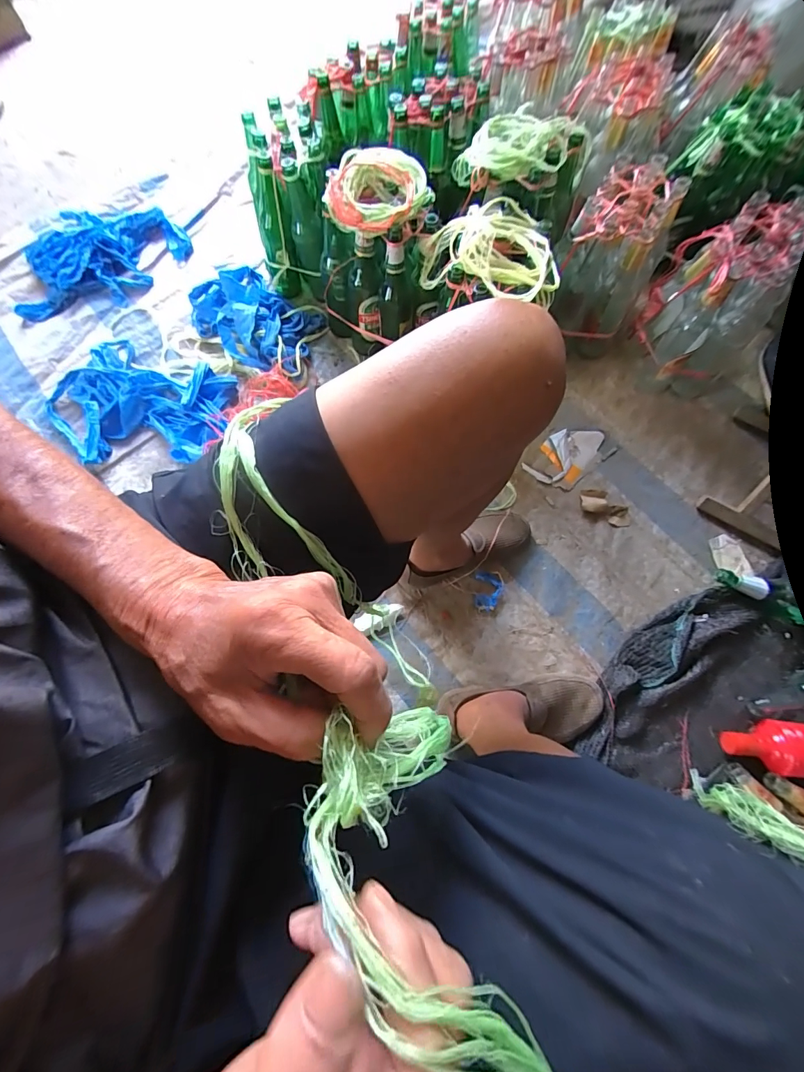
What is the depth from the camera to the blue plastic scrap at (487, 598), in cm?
74.3
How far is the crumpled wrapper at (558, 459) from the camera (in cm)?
83.9
